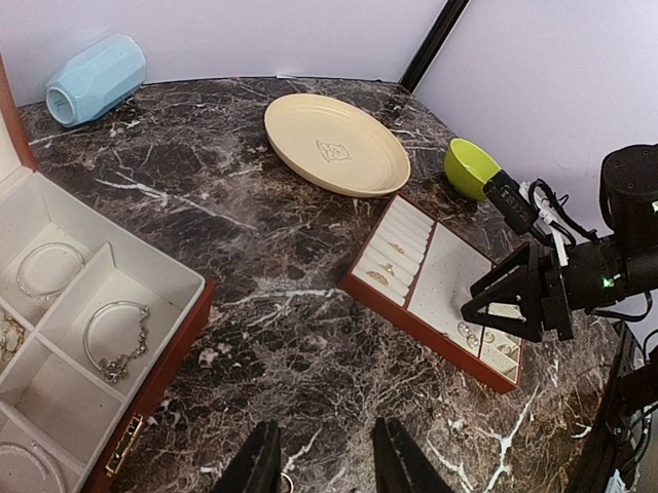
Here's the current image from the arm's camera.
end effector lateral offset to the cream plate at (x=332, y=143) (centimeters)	1.1 to the right
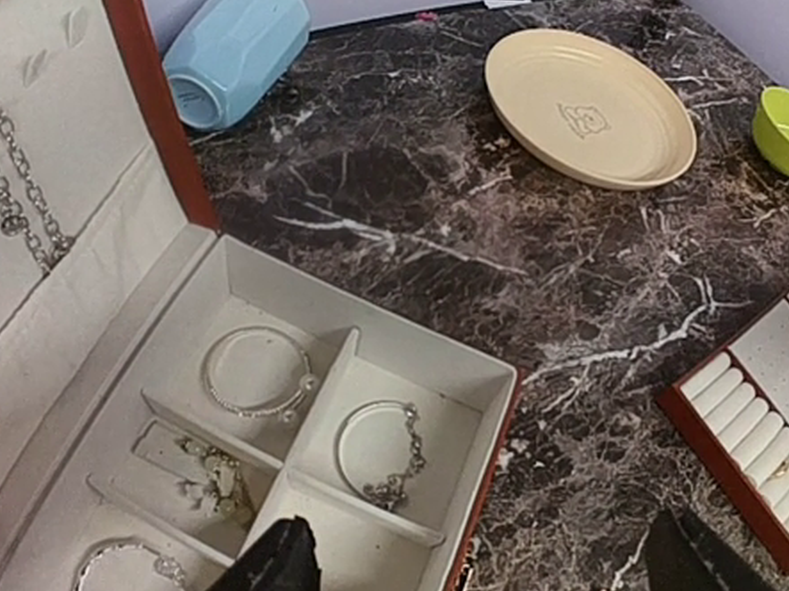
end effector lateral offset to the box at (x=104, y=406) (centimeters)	16.6 to the left
